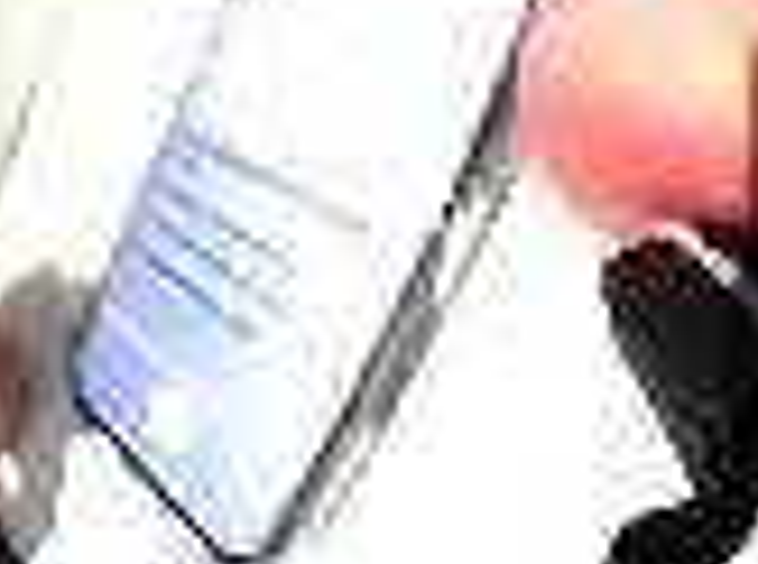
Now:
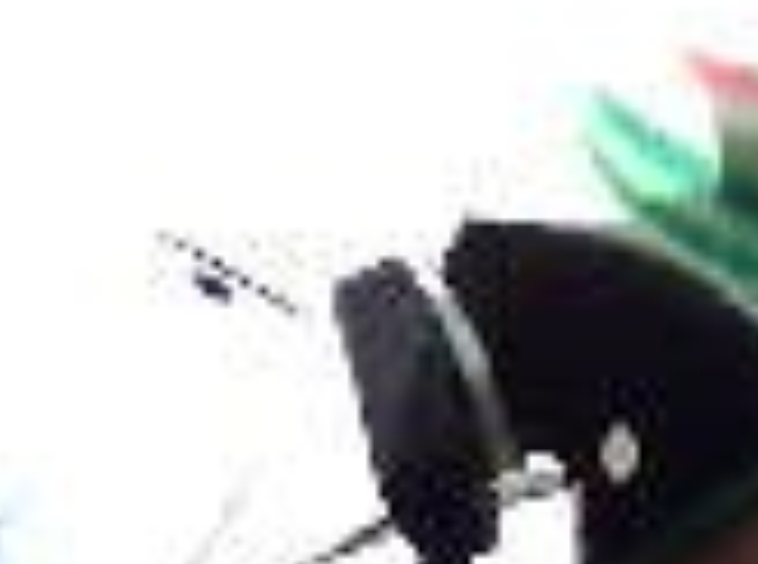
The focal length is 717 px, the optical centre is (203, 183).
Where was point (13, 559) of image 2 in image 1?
[127, 341]
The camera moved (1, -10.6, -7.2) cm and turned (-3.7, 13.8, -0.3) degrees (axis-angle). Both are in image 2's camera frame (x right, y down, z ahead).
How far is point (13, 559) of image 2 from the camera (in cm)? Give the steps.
In image 1: (127, 341)
Lens distortion: too large to triangulate
Depth by eye ≈ 22.8 cm
